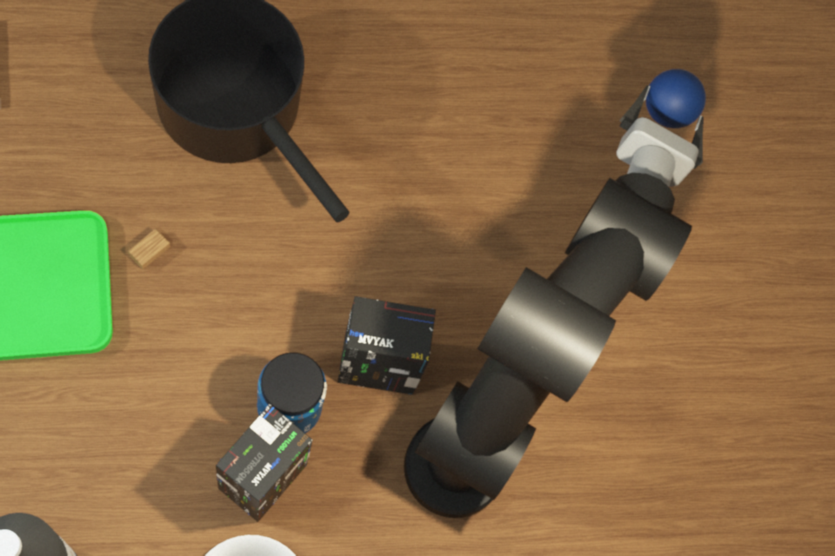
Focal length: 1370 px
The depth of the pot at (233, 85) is 1.88 meters.
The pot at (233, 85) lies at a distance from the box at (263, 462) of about 0.57 meters.
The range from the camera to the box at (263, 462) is 1.56 meters.
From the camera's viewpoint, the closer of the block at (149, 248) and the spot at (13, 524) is the spot at (13, 524).
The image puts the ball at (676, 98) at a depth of 1.64 meters.
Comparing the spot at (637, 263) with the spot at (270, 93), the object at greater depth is the spot at (270, 93).
